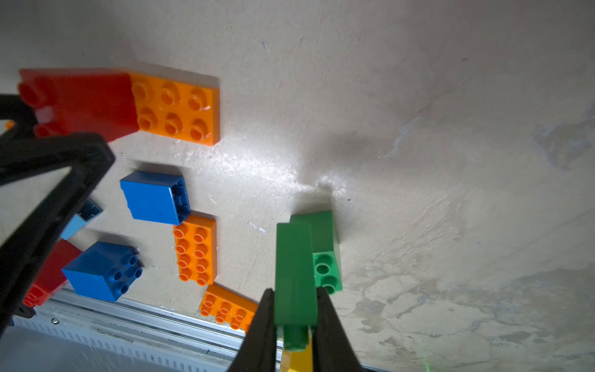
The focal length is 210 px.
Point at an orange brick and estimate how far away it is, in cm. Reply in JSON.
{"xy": [195, 234], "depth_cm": 16.1}
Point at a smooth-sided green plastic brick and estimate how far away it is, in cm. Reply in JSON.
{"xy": [296, 304], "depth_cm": 7.5}
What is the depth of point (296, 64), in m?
0.12
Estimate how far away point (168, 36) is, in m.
0.12
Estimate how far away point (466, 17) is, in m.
0.10
